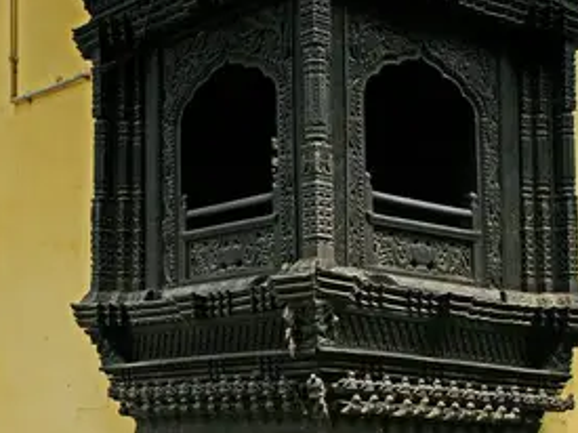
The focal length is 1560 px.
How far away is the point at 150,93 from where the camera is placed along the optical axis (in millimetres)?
4235

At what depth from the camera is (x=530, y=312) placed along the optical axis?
4150 mm

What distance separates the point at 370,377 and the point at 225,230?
53 cm

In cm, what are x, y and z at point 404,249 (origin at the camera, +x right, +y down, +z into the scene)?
(29, 8, 393)

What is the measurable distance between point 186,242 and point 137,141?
0.35 m

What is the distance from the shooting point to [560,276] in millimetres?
4268

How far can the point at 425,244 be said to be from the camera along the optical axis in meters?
4.00

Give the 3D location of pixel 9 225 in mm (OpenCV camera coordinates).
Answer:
(-917, 32, 5081)

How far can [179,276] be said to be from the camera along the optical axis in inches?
160

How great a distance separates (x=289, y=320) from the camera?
3.65 m

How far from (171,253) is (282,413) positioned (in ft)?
1.88

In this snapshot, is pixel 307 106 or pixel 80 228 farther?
pixel 80 228

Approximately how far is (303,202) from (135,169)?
2.32 feet

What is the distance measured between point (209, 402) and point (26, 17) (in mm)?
1711

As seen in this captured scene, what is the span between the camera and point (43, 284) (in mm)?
4869

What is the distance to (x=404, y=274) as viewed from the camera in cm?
390

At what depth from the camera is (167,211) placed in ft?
13.6

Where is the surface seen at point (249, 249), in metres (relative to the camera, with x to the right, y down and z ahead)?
(-0.10, 0.08, 3.88)

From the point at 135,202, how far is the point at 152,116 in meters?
0.24

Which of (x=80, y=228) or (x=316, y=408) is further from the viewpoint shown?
(x=80, y=228)
